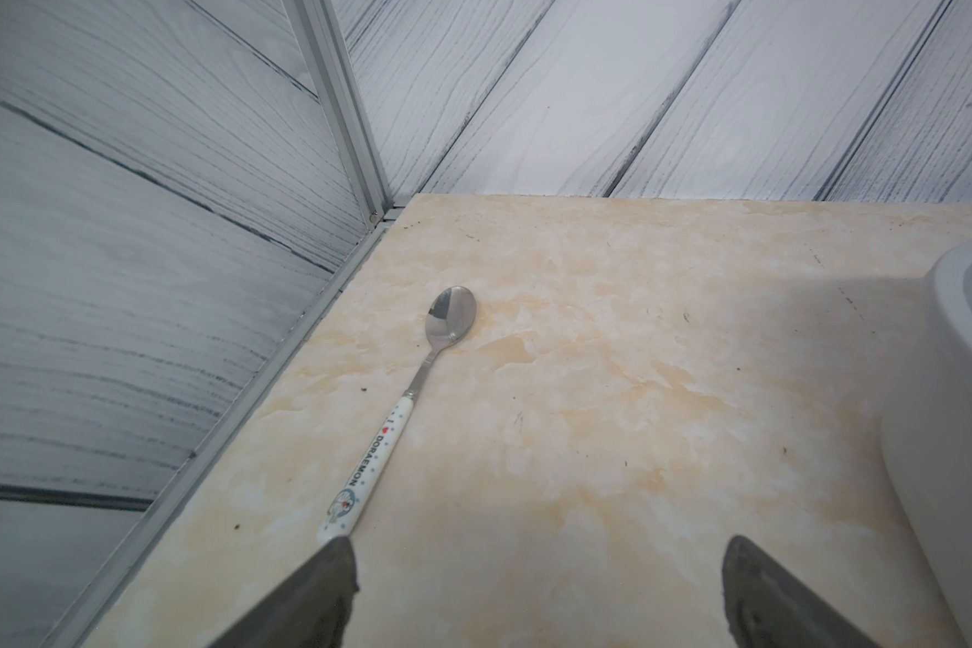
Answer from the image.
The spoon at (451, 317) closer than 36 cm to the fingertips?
Yes.
